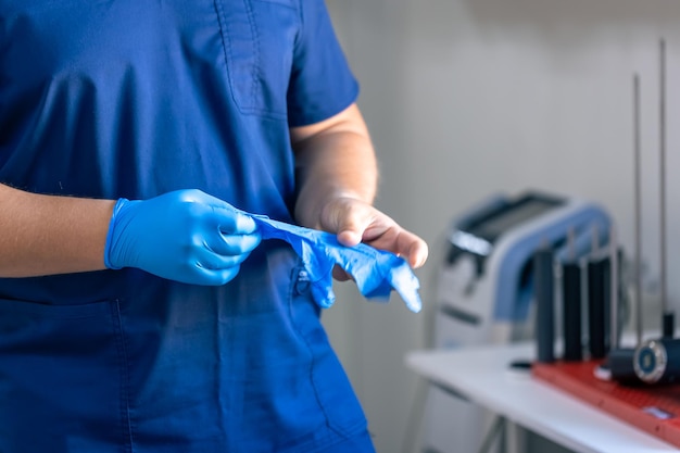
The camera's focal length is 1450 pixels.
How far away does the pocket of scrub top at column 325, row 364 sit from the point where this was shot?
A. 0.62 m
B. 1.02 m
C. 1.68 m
C
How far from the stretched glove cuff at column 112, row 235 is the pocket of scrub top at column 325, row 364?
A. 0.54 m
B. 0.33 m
B
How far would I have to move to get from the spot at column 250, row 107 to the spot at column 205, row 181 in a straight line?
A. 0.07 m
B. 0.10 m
B
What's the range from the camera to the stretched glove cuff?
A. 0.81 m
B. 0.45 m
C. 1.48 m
C
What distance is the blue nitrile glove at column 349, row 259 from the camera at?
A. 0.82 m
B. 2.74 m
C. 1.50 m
C
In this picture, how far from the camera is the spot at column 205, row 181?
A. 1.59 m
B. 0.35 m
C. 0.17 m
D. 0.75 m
A
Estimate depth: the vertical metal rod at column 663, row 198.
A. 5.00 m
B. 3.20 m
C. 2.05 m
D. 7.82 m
C
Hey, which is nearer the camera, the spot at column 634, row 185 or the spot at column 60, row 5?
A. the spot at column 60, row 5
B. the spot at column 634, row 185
A
